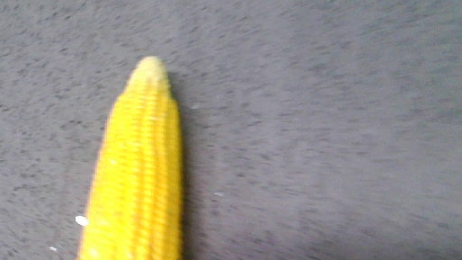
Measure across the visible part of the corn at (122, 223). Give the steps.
Actual size ≈ 4.8 cm
Opposite edges: (88, 222), (180, 225)
Size in pixels = √((180 - 88)² + (225 - 222)²) = 92 px
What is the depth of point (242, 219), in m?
0.260
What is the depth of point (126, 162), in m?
0.234
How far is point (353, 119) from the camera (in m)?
0.279
